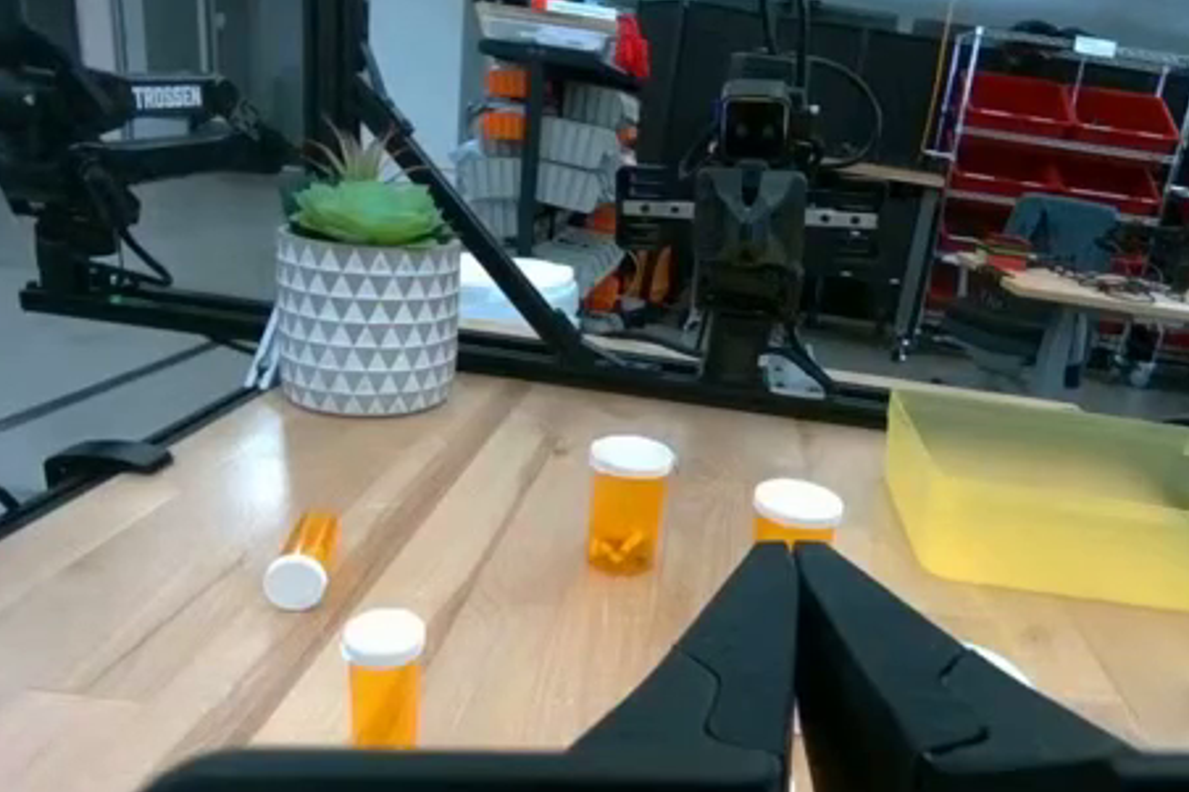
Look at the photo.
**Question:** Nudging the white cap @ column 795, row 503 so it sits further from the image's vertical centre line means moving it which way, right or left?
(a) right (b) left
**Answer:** (a) right

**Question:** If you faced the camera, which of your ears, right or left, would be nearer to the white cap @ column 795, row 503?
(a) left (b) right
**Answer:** (a) left

